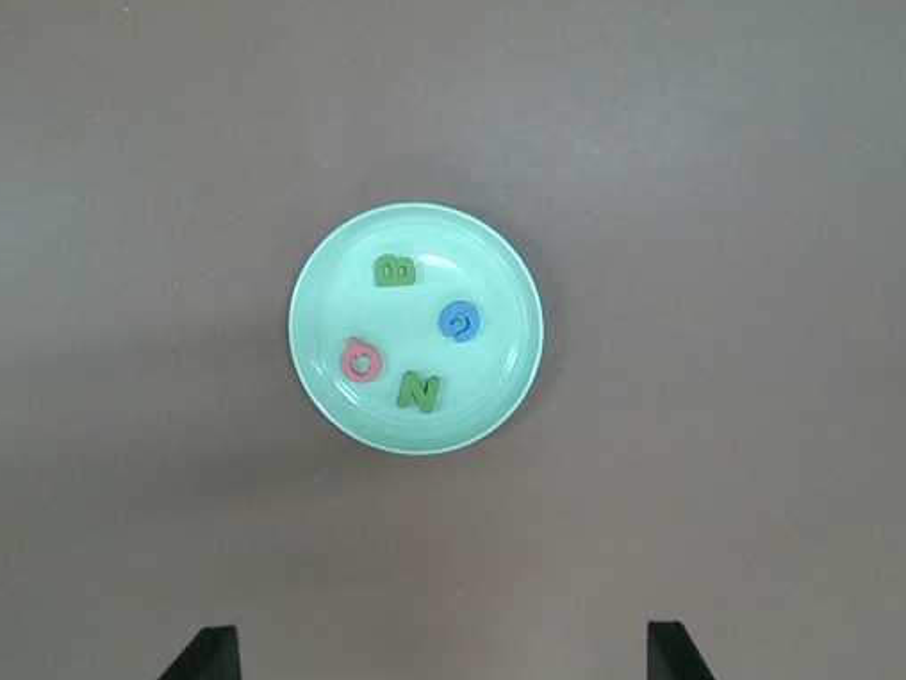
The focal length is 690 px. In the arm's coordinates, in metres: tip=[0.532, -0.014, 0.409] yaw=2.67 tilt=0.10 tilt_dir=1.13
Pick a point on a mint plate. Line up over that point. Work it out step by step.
Mint plate: pixel (489, 268)
Spot straight below the gripper: (468, 348)
Gap right in the image ~ 0.018 m
Gap up in the image ~ 0.063 m
Image right, in the arm's axes = (cos(yaw), sin(yaw)) = (cos(2.67), sin(2.67)) = (-0.891, 0.454)
Image up, in the arm's axes = (-sin(yaw), cos(yaw)) = (-0.454, -0.891)
Move = gap right * image right + gap up * image up = 0.018 * (-0.891, 0.454) + 0.063 * (-0.454, -0.891) = (-0.045, -0.048) m
Target = tip + move = (0.532, -0.014) + (-0.045, -0.048) = (0.487, -0.062) m
Length of the move = sqrt((-0.045)**2 + (-0.048)**2) = 0.066 m
Lined up already (within 0.02 m)? 0.066 >= 0.02, so no
